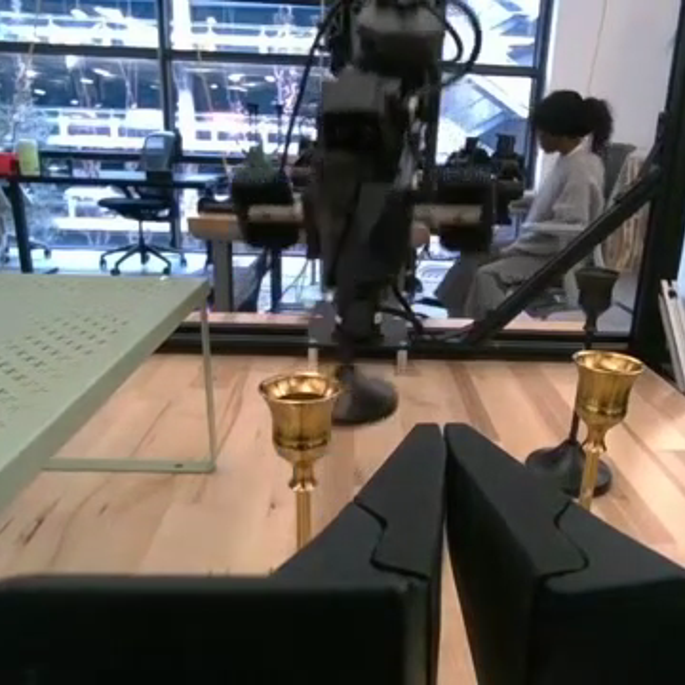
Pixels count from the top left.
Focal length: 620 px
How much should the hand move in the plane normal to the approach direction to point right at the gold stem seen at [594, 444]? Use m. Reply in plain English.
The in-plane displacement from the gripper axis to the gold stem seen at [594, 444] amounts to 0.087m to the right and 0.087m down.
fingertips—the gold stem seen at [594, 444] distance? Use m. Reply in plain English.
0.206m, roughly.
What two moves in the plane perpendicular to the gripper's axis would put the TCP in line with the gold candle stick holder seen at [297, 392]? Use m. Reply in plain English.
Move the gripper 0.047m to the left and 0.046m down.
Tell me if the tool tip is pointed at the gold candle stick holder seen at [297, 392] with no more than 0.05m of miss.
No
